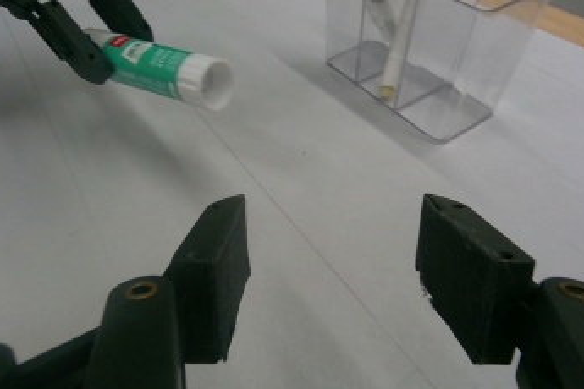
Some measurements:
Sliding the green-and-white glue stick near (178, 73) straight sideways in the image until it meets the white pen tube near (402, 38), which direction would it travel: left or right?
A: right
B: left

A

Which direction, left or right in the image, do you nudge the green-and-white glue stick near (178, 73) to move it farther from the white pen tube near (402, 38)?
A: left
B: right

A

